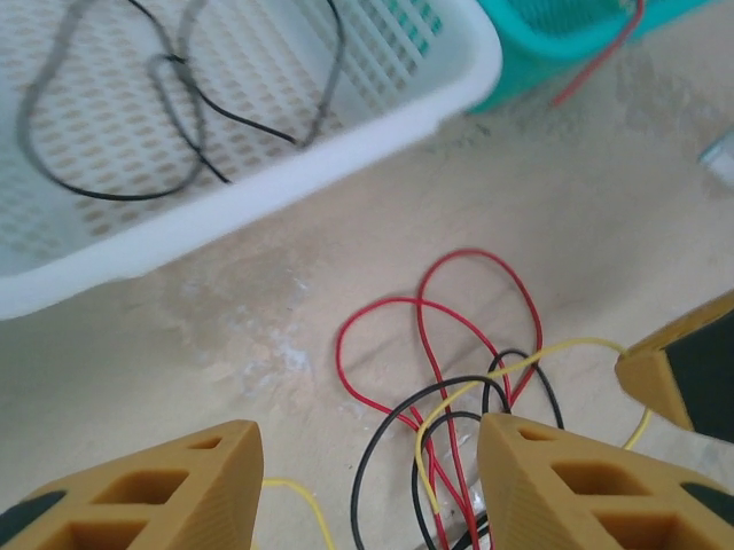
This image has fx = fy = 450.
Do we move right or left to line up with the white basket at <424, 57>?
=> To bring the tool in line with the white basket at <424, 57>, nudge it right.
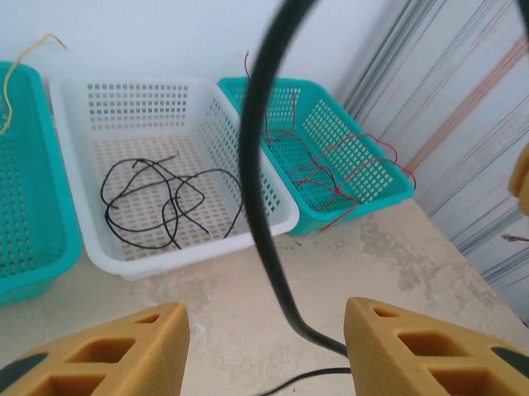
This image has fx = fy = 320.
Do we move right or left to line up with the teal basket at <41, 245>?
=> To bring the tool in line with the teal basket at <41, 245>, nudge it left.
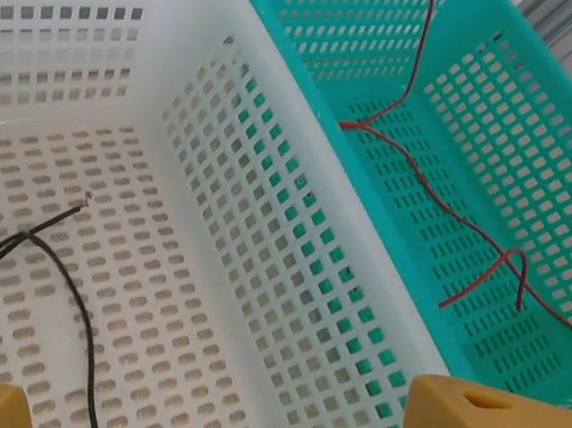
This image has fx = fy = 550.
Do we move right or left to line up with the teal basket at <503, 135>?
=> To bring the tool in line with the teal basket at <503, 135>, nudge it right.
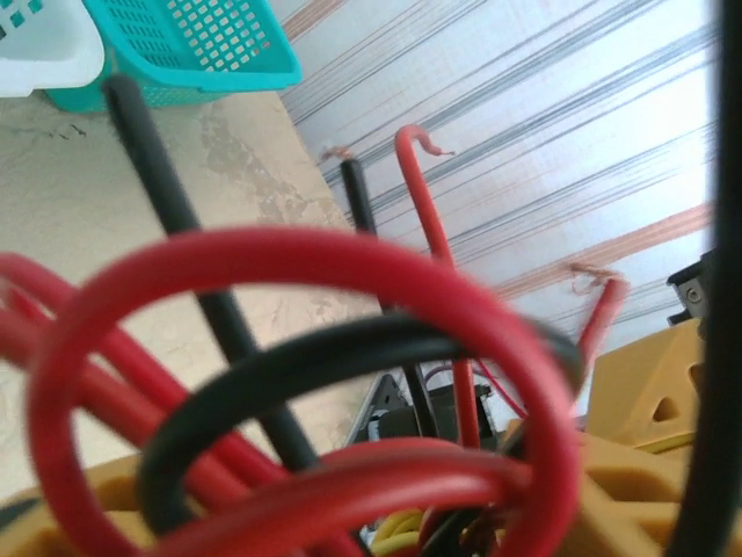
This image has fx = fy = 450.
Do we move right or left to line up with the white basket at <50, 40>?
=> To bring the tool in line with the white basket at <50, 40>, nudge it left.
